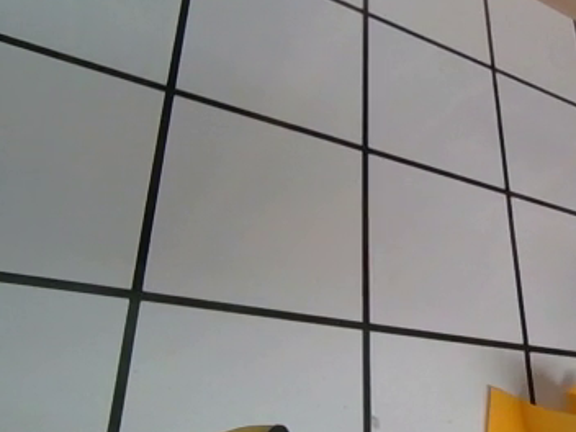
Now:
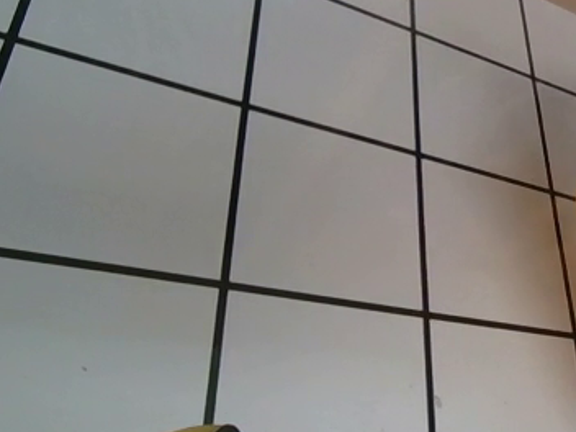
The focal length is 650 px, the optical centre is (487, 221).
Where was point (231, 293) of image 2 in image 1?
[144, 304]
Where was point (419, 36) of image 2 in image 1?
[372, 19]
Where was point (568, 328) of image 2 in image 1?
[519, 339]
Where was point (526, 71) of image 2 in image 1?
[485, 61]
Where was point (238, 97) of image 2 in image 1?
[162, 80]
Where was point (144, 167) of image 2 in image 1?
[46, 159]
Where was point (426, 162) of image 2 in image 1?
[373, 158]
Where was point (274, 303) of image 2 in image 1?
[193, 315]
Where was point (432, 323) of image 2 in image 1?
[373, 335]
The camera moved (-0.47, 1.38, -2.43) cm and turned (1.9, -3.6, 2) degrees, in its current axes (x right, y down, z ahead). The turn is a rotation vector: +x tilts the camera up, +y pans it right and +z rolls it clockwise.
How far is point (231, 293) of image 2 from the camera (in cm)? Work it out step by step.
Match in image 1: (144, 304)
Lens distortion: small
With the camera's turn undone = (144, 304) rotated by (-1.9, 3.6, -2) degrees = (196, 334)
Disparity in y = 334 - 293 = 41 px
Pixels from centre = 334 - 221 = 113 px
Depth = (focal length * move down - pixels from centre * move ahead) / disparity = (650 * 1.38 - 113 * (-2.43)) / 41 = (897 - (-274.59)) / 41 = 1171.59 / 41 = 28.6 cm
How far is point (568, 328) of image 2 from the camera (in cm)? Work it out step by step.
Match in image 1: (519, 339)
Lens distortion: small
With the camera's turn undone = (519, 339) rotated by (-1.9, 3.6, -2) degrees = (565, 360)
Disparity in y = 360 - 328 = 32 px
Pixels from centre = 360 - 221 = 139 px
Depth = (focal length * move down - pixels from centre * move ahead) / disparity = (650 * 1.38 - 139 * (-2.43)) / 32 = (897 - (-337.77)) / 32 = 1234.77 / 32 = 38.6 cm
